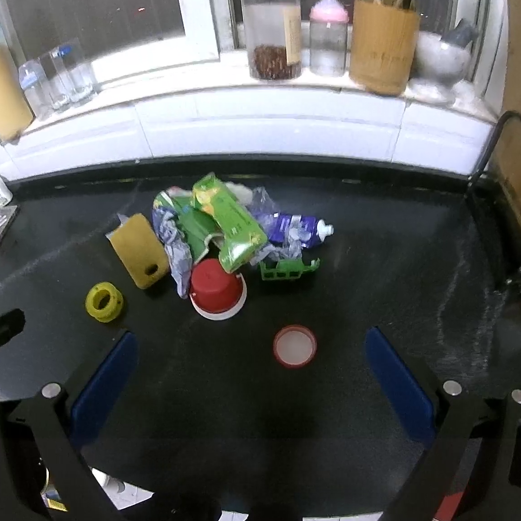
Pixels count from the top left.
Width of the red lid located at [295, 345] please. Give it in cm.
Answer: 5.3
The black counter located at [386, 274] is how far from the red cup located at [218, 289]? Give it in cm.
Answer: 23.2
how far away is the black counter located at [386, 274] from the camera in this shot
Give it in cm.
Answer: 36.0
